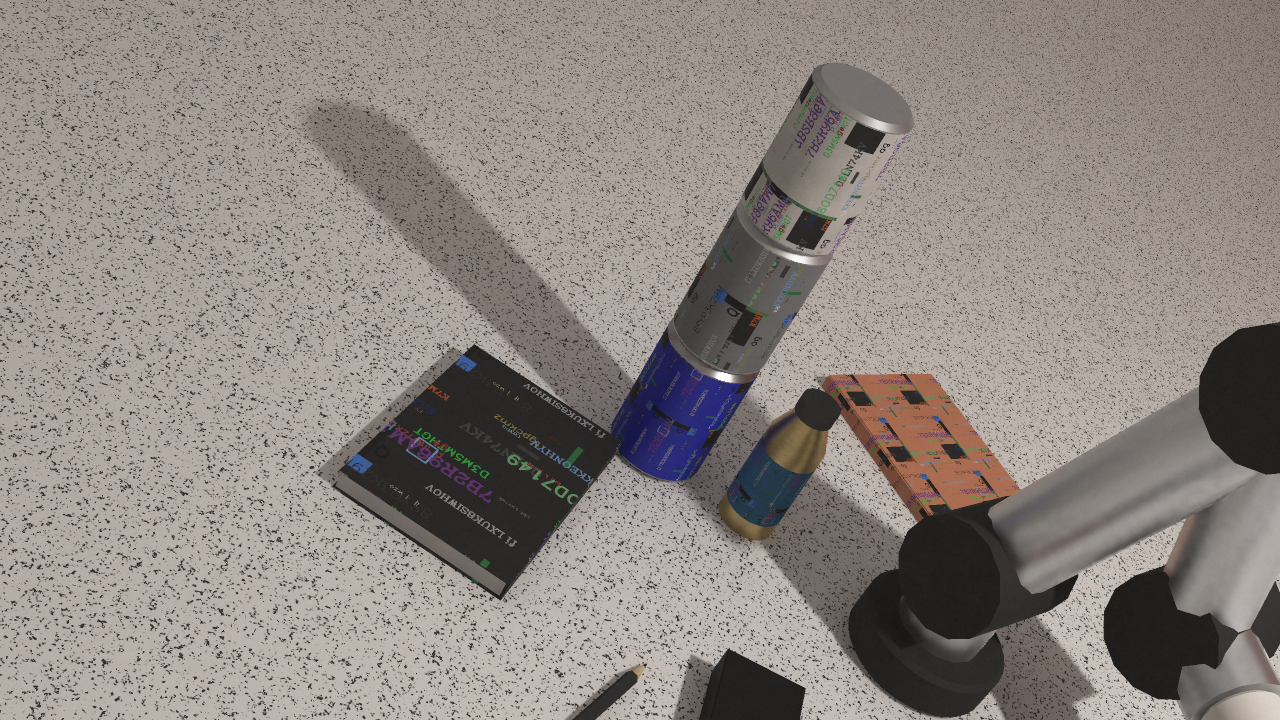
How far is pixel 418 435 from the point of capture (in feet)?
3.59

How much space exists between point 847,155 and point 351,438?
0.38 m

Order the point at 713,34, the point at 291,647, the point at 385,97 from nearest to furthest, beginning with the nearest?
the point at 291,647 → the point at 385,97 → the point at 713,34

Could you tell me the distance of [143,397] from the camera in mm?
1035

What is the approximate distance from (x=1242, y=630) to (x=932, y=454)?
0.35m

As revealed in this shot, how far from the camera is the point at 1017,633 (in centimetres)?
124.4

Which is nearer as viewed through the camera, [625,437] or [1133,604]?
[1133,604]

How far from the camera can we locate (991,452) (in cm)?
139.9

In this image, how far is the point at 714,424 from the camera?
116.6 cm

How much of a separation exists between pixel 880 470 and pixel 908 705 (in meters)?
0.26

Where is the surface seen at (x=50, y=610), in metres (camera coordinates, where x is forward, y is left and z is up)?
(0.885, 0.322, -0.137)

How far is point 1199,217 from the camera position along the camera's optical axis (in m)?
2.07

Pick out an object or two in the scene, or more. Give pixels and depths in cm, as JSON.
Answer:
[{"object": "can", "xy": [744, 298], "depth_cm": 109.5}]

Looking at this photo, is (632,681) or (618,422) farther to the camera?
(618,422)

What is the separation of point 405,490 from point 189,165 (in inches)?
14.08

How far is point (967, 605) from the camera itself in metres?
1.07

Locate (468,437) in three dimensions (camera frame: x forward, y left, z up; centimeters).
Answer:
(111.6, 11.8, -5.3)

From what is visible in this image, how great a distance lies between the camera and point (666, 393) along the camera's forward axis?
115.3 cm
